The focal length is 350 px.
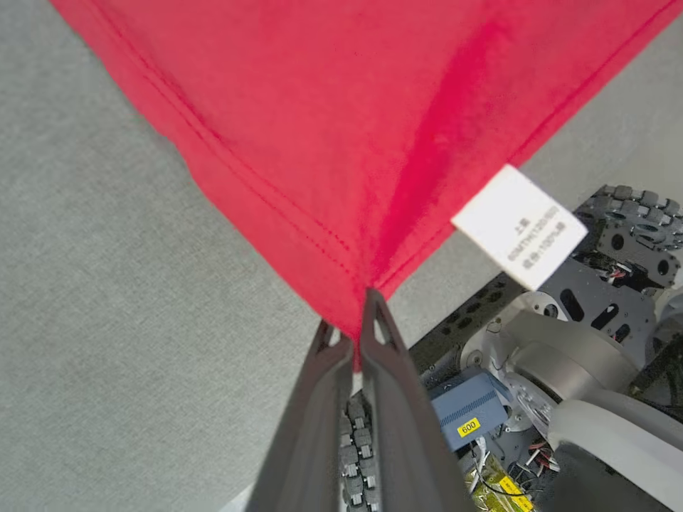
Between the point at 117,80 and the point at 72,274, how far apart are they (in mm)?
104

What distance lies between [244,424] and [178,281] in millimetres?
94

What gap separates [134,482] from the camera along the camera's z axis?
0.207m

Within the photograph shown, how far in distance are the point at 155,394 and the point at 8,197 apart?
5.16 inches

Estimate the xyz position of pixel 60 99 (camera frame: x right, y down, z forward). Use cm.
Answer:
(-14.6, -8.2, 17.7)

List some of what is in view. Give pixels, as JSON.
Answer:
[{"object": "white care label", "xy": [520, 228]}]

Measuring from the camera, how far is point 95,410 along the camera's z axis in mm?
198

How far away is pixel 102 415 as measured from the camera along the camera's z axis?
19.9 centimetres

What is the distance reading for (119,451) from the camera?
20.3 centimetres

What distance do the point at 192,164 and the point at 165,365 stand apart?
0.372 feet

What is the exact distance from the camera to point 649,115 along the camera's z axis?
0.742 feet

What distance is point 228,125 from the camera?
0.559 ft

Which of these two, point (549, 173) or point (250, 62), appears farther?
point (549, 173)

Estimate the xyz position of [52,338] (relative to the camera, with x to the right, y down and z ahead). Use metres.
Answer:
(-0.157, 0.045, 0.189)

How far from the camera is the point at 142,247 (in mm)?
188

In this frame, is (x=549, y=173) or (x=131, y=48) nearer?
(x=131, y=48)

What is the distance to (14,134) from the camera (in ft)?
0.578
